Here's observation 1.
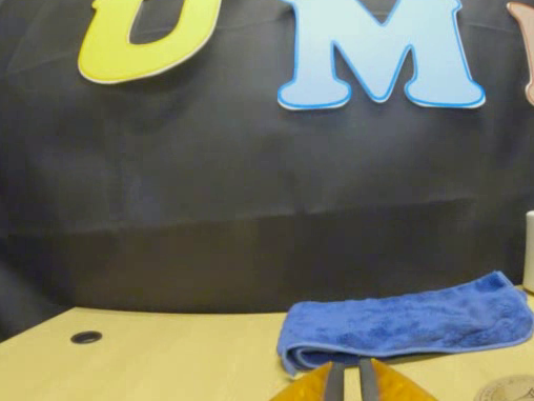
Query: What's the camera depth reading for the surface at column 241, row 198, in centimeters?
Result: The surface at column 241, row 198 has a depth from the camera of 65.4 cm.
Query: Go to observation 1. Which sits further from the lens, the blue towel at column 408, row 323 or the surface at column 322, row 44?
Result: Of the two, the surface at column 322, row 44 and the blue towel at column 408, row 323, the farther is the surface at column 322, row 44.
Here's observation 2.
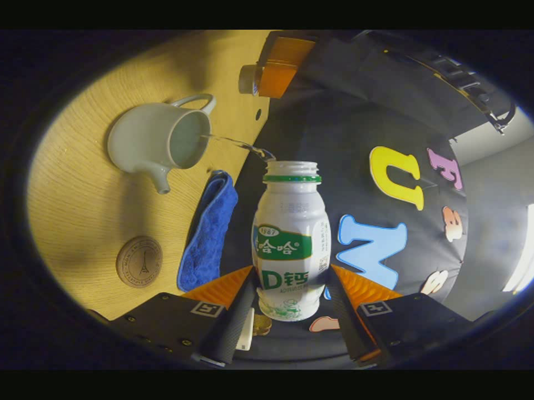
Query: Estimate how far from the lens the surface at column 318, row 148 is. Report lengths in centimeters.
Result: In camera coordinates, the surface at column 318, row 148 has a depth of 55.7 cm.
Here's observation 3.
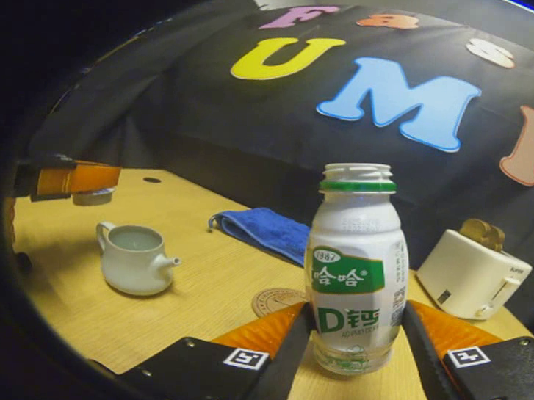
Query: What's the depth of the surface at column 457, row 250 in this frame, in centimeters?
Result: The surface at column 457, row 250 is at a depth of 27.6 cm.
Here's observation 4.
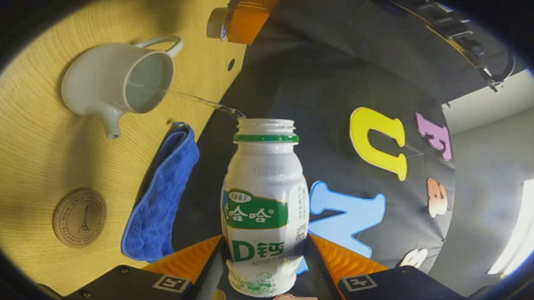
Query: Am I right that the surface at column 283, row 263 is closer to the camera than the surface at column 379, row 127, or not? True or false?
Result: True.
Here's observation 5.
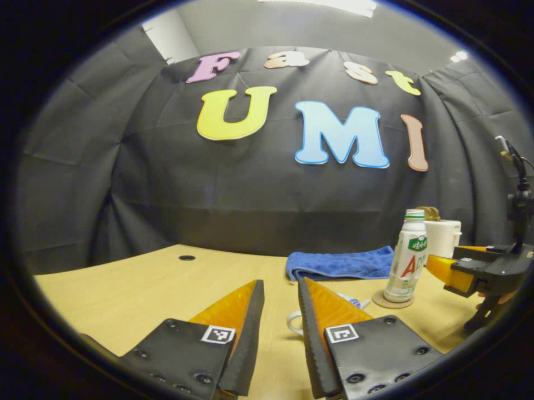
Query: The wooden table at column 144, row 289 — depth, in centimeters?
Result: Measured from the camera, the wooden table at column 144, row 289 is 28.2 cm away.
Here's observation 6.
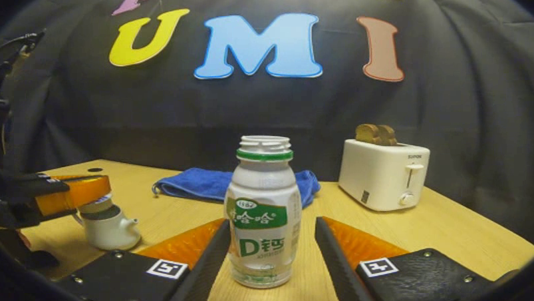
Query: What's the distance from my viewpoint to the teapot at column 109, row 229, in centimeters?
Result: The distance between the lens and the teapot at column 109, row 229 is 15.7 cm.
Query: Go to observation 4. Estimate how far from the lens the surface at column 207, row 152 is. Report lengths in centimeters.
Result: The distance from the camera to the surface at column 207, row 152 comes out to 53.1 cm.
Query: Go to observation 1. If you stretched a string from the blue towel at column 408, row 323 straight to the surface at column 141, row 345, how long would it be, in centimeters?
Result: From the blue towel at column 408, row 323 to the surface at column 141, row 345 it is 43.0 cm.
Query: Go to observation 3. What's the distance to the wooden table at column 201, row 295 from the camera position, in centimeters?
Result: The wooden table at column 201, row 295 sits 22.7 cm from the camera.
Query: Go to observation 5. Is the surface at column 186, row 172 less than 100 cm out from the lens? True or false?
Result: True.
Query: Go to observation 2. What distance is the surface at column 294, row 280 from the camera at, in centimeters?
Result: The range from the camera to the surface at column 294, row 280 is 10.7 cm.
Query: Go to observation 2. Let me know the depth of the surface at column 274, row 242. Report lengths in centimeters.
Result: The surface at column 274, row 242 has a depth from the camera of 10.6 cm.
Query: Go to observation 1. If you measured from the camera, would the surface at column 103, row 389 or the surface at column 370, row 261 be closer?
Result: Between the surface at column 103, row 389 and the surface at column 370, row 261, the one that comes first in depth is the surface at column 103, row 389.
